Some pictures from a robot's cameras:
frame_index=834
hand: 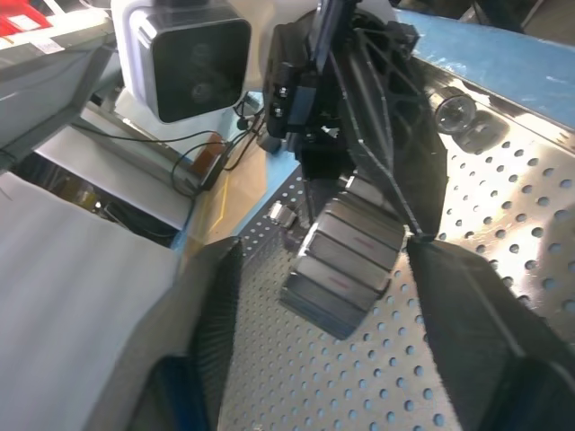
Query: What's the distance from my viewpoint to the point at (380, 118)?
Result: 9.3 centimeters.
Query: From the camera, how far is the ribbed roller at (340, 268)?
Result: 9.7 centimeters.
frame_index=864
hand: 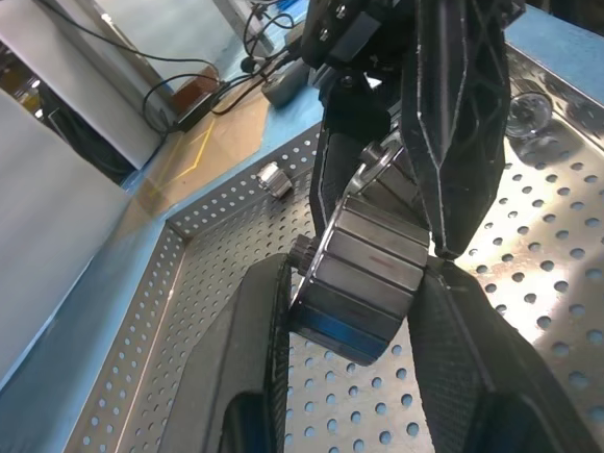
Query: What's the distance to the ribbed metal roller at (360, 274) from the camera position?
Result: 8.2 centimeters.
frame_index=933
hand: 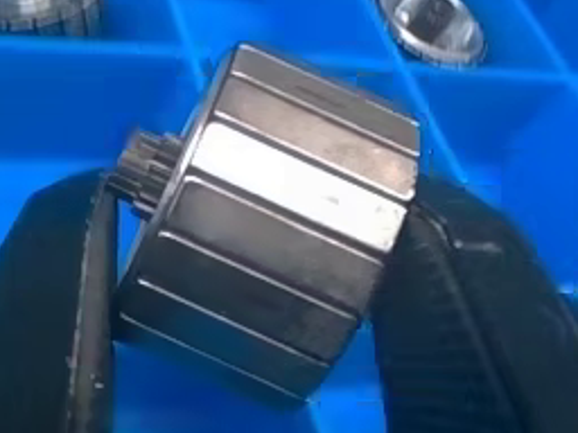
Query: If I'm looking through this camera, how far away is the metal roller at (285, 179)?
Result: 8.4 centimeters.
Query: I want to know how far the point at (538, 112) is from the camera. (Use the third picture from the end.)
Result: 22.5 centimeters.
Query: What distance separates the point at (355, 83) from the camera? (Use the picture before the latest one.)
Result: 14.7 centimeters.
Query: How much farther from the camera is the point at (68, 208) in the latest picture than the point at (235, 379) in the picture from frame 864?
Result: 2.4 centimeters.
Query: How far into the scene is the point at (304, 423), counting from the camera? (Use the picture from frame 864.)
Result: 22.6 centimeters.
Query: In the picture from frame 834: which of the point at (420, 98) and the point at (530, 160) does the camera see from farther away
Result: The point at (530, 160).
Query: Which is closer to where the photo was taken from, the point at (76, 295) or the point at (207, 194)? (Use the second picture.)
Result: The point at (207, 194).
